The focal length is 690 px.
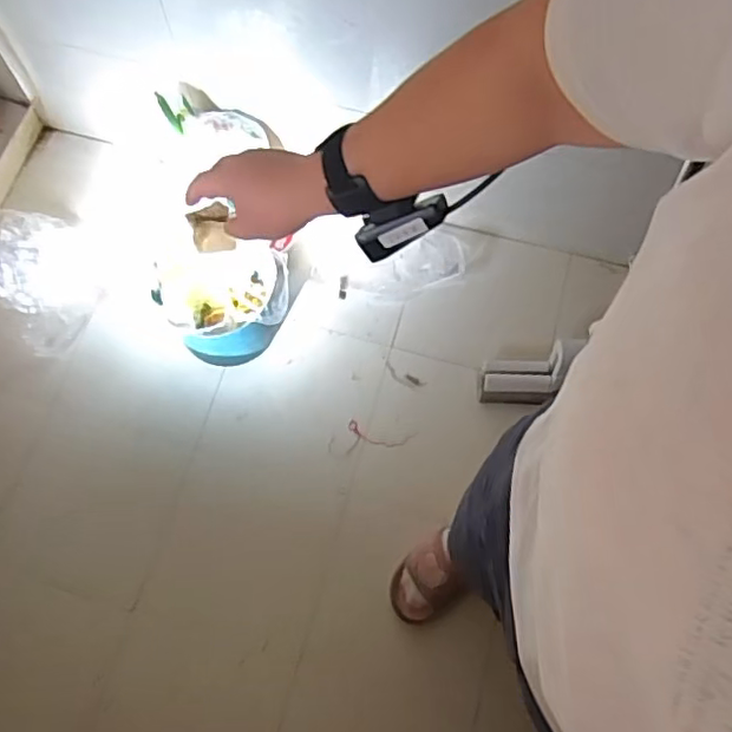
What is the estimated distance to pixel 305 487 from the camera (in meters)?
1.290

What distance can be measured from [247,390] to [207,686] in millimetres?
524

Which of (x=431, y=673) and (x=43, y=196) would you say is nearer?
(x=431, y=673)

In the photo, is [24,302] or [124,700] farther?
[24,302]

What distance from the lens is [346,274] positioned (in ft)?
4.629

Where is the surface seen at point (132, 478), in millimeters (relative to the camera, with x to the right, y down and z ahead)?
(-428, 205, 1237)

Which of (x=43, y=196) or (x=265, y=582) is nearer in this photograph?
(x=265, y=582)

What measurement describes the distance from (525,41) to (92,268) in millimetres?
1251

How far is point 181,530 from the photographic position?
123.1cm

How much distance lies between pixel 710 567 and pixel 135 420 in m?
1.189

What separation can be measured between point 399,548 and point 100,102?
1.074 m

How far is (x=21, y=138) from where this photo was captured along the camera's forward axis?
57.50 inches

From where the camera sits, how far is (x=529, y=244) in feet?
4.717

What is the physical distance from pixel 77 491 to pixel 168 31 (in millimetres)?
879

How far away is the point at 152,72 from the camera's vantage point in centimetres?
134.8

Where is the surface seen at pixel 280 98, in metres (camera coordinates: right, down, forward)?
(-0.186, -0.570, 1.446)

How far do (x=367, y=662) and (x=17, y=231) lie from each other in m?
1.032

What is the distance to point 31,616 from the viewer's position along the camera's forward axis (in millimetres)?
1154

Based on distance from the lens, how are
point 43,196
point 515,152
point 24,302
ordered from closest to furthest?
point 515,152, point 24,302, point 43,196

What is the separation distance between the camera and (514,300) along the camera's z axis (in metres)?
1.397

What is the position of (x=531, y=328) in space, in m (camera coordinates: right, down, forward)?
(0.329, -0.076, 1.391)

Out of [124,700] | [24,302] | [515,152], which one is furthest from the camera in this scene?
[24,302]

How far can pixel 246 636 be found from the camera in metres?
1.200
